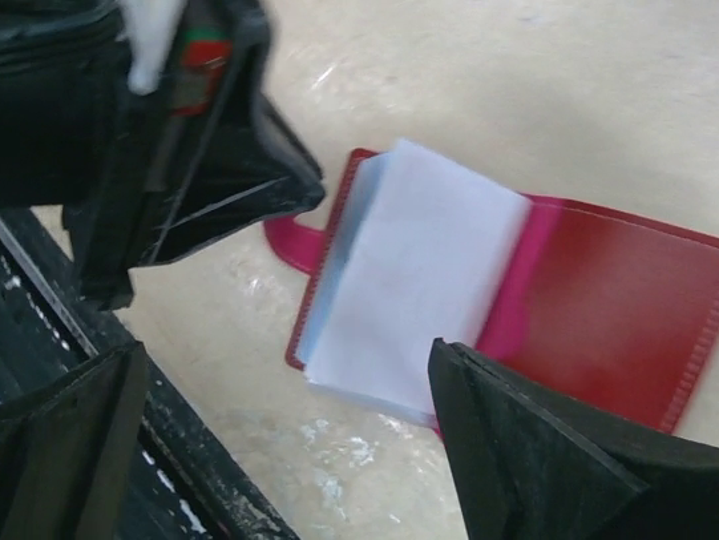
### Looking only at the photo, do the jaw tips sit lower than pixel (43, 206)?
yes

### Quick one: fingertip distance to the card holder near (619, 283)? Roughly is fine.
about 0.12m

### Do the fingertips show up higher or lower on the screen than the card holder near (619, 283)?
lower

